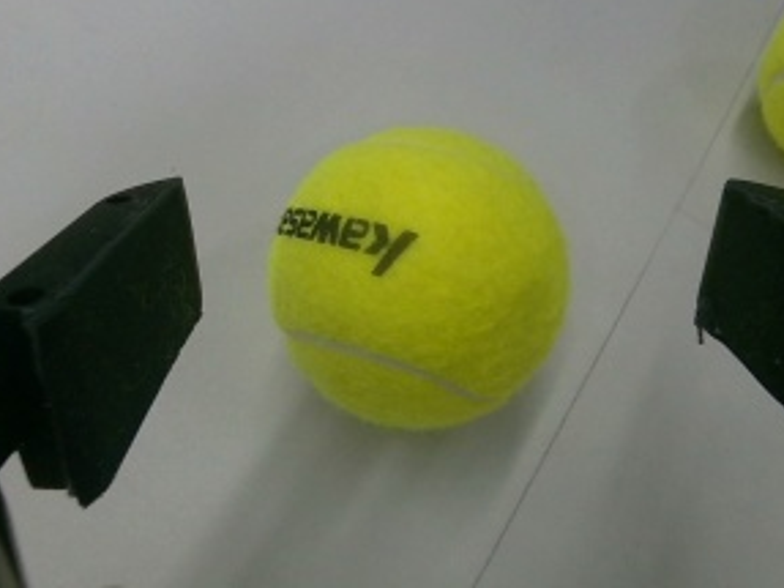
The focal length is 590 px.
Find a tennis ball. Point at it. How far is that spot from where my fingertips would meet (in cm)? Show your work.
Where the fingertips would meet: at (438, 234), depth ≈ 10.8 cm
Tennis ball: at (419, 272), depth ≈ 10.4 cm
Ahead = object depth - fingertip depth = 10.4 - 10.8 = -0.4 cm
Right of the fingertips ≈ -0.3 cm
Down from the fingertips ≈ 0.7 cm
Distance = √(ahead² + right² + down²) = √((-0.4)² + (-0.3)² + 0.7²) = 0.9 cm
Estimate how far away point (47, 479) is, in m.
0.070
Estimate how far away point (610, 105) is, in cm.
20.7
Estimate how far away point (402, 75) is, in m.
0.206
